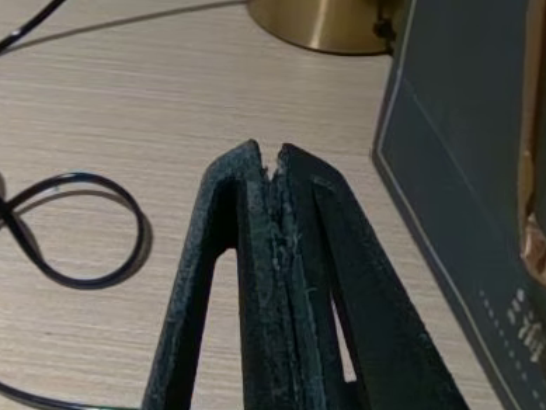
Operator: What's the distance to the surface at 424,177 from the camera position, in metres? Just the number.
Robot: 0.418
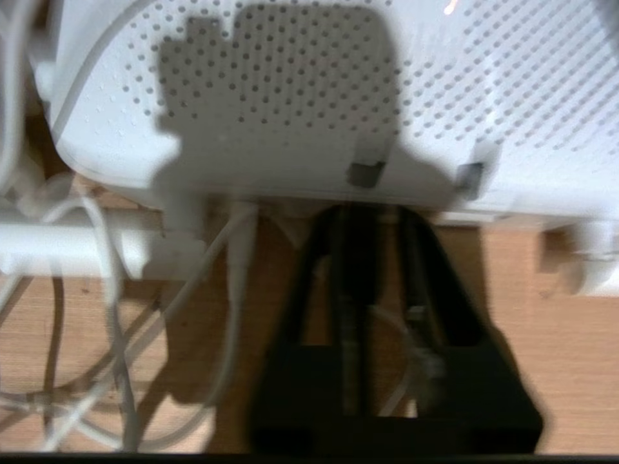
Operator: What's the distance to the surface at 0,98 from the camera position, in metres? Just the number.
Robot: 0.115
